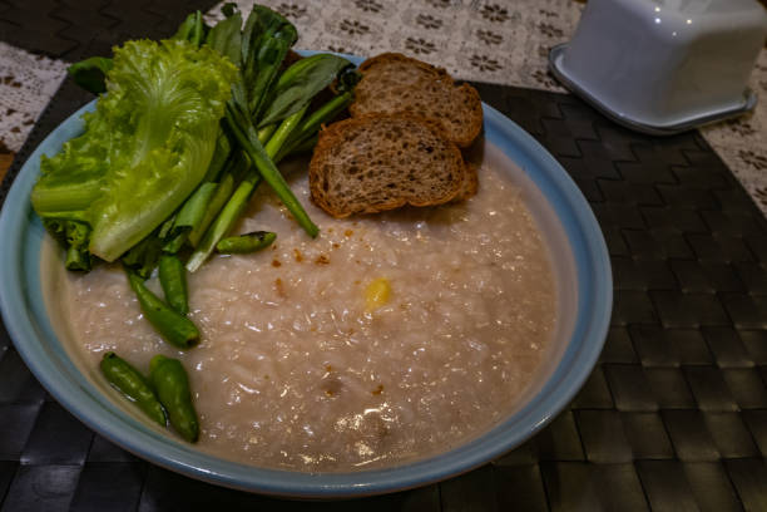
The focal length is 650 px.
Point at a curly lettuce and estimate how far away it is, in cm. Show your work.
Pixel: (137, 148)
Edge pixels: (69, 249), (207, 48)
Apparent size = √((207 - 69)² + (249 - 48)²) = 244 px
Actual size ≈ 8.9 cm
Distance from the camera = focal length · actual size / apparent size = 650 · 8.9 / 244 = 23.7 cm
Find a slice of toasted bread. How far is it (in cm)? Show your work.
Pixel: (384, 166)
Edge pixels: (310, 170), (463, 161)
Apparent size = √((463 - 310)² + (170 - 161)²) = 153 px
Actual size ≈ 6.6 cm
Distance from the camera = focal length · actual size / apparent size = 650 · 6.6 / 153 = 28.0 cm
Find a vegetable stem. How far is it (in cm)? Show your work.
Pixel: (267, 168)
Edge pixels: (227, 104), (315, 236)
Apparent size = √((315 - 227)² + (236 - 104)²) = 159 px
Actual size ≈ 6.4 cm
Distance from the camera = focal length · actual size / apparent size = 650 · 6.4 / 159 = 26.2 cm
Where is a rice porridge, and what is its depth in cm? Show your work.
Pixel: (337, 344)
Edge pixels: (82, 359), (555, 303)
Apparent size = √((555 - 82)² + (359 - 303)²) = 476 px
Actual size ≈ 17.1 cm
Distance from the camera = focal length · actual size / apparent size = 650 · 17.1 / 476 = 23.4 cm
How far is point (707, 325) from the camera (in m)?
0.29
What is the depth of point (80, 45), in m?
0.36
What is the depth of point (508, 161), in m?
0.29
